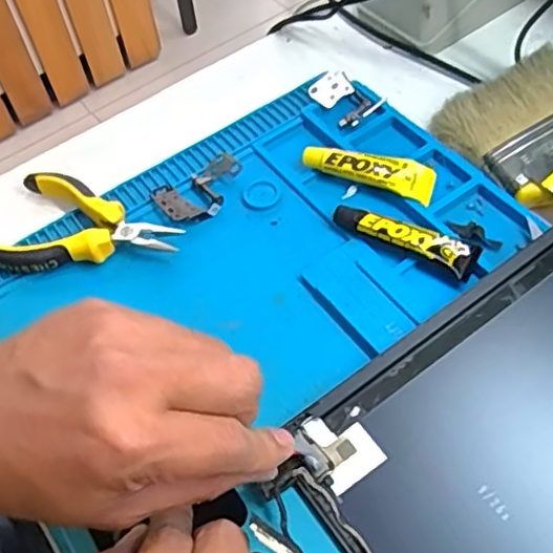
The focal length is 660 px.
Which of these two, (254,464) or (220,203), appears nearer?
(254,464)

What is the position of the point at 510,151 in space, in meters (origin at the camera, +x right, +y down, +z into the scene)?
(0.147, -0.078, 0.421)

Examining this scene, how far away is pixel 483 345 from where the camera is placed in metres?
0.348

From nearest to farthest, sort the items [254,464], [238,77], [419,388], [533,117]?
[254,464], [419,388], [533,117], [238,77]

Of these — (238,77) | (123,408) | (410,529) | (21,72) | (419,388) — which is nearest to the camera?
(123,408)

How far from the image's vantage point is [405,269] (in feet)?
1.286

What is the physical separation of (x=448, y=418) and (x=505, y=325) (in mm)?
61

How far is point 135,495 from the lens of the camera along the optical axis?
258 mm

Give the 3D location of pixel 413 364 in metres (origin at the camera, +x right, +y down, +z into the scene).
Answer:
(0.072, 0.046, 0.346)

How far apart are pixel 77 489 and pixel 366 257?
0.225m

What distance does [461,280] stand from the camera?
0.380 m

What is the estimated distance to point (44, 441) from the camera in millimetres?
230

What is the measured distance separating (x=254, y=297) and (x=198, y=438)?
155mm

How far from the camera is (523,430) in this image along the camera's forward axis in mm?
324

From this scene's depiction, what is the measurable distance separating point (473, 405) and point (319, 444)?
0.264 feet

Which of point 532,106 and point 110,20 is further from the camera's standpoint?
point 110,20

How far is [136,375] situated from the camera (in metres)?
0.233

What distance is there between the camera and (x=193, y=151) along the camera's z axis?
46.7 cm

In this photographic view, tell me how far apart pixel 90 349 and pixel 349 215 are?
0.693 feet

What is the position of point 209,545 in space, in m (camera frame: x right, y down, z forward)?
(-0.027, 0.108, 0.263)

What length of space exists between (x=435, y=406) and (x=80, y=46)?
1.484m

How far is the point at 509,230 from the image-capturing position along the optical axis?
1.335 ft
